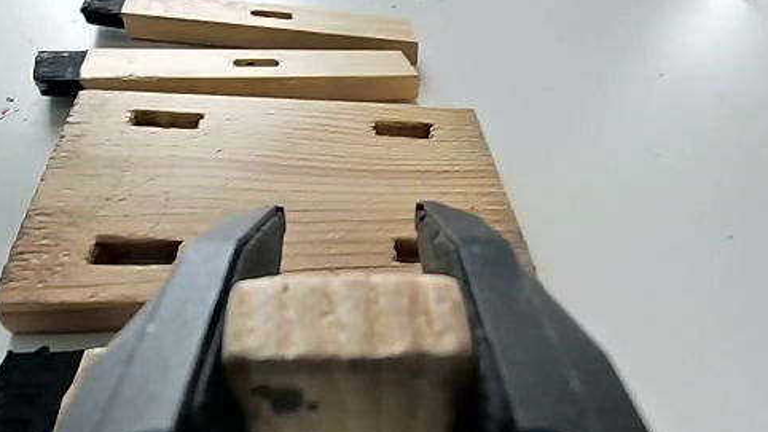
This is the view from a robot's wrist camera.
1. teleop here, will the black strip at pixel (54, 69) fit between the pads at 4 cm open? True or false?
true
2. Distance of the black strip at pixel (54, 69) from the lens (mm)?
287
